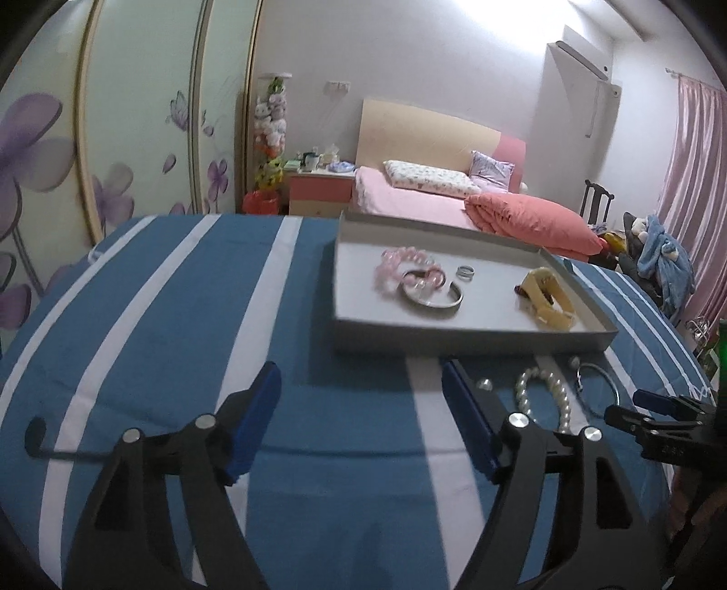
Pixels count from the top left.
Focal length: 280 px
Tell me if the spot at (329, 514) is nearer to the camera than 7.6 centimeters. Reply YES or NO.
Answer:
NO
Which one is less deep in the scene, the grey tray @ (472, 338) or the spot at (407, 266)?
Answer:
the grey tray @ (472, 338)
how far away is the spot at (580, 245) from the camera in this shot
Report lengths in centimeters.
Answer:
approximately 111.8 centimeters
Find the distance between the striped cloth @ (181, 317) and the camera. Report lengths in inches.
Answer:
approximately 8.1 inches
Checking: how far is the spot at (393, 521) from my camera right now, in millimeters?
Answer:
approximately 112 millimeters
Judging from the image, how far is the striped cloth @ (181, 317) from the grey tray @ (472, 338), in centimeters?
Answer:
approximately 24.3 centimeters
